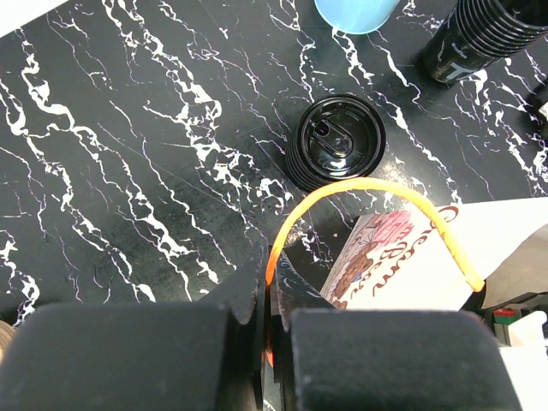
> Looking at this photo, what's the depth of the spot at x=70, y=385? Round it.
1 inch
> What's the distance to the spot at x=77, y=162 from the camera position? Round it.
15 inches
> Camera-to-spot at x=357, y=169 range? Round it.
13 inches
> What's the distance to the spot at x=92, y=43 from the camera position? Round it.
15 inches
